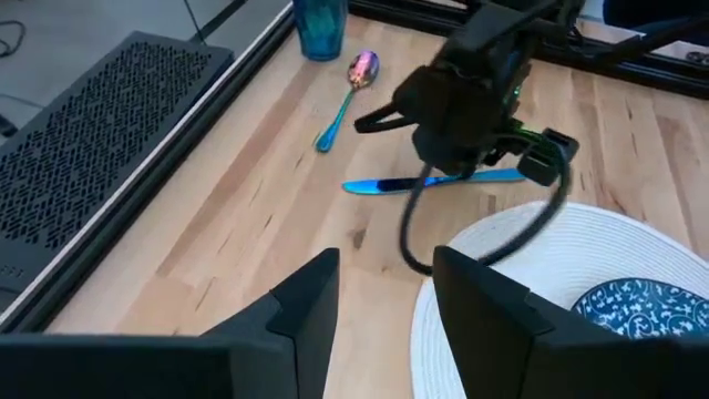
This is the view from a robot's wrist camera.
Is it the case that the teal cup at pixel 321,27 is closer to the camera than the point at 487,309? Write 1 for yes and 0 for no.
0
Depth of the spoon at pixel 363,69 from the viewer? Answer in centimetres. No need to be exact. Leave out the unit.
51
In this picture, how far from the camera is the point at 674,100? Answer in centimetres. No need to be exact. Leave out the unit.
56
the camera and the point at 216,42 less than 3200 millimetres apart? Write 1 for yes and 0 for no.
1
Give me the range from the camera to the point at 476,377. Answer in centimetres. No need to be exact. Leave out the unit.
8
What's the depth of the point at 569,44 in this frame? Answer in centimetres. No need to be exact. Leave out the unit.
59
